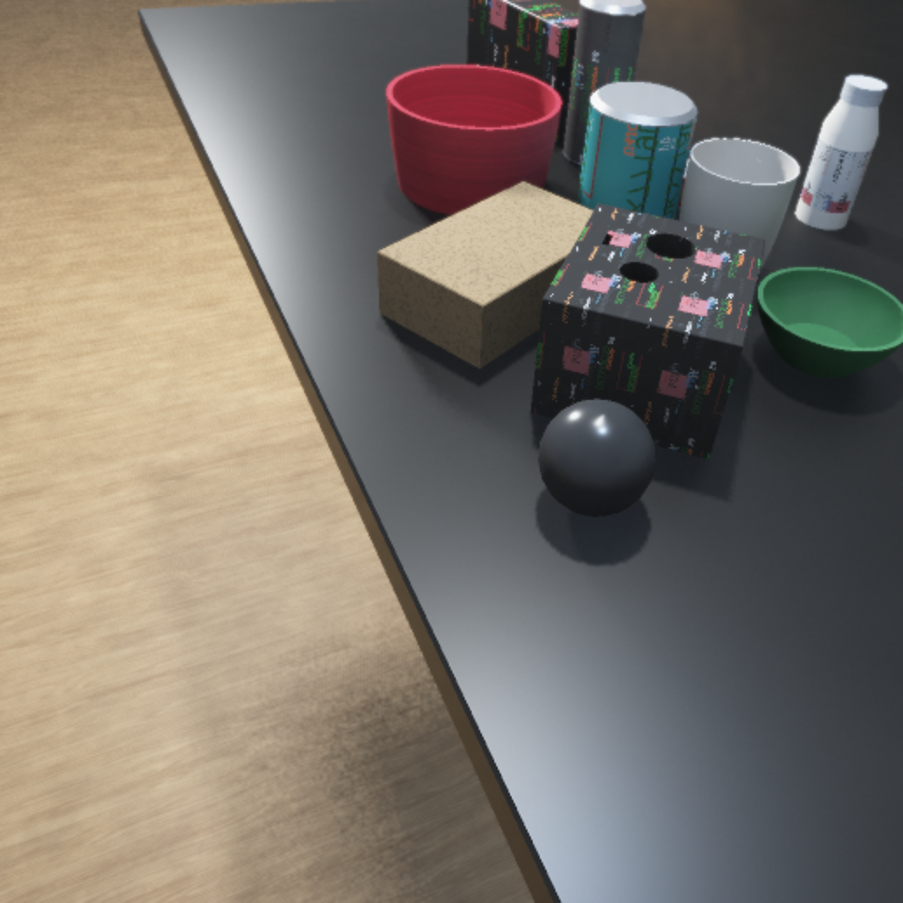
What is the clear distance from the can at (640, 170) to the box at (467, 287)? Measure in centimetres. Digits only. 1.6
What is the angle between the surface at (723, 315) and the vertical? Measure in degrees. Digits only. 90
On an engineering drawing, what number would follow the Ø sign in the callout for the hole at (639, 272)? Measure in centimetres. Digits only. 2.2
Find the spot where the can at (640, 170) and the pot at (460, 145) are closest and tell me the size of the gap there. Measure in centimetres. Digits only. 4.1
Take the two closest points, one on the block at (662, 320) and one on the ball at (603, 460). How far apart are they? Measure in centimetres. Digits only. 2.6
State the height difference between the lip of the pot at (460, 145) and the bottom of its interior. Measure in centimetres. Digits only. 6.7
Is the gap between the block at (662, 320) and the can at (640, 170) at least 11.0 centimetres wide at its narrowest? no
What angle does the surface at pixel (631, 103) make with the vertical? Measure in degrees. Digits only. 89
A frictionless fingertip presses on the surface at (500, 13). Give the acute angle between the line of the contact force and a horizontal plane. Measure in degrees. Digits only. 0
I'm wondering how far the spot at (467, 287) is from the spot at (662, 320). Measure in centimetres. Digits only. 12.8
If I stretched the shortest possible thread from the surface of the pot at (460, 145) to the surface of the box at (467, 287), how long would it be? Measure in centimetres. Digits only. 3.1
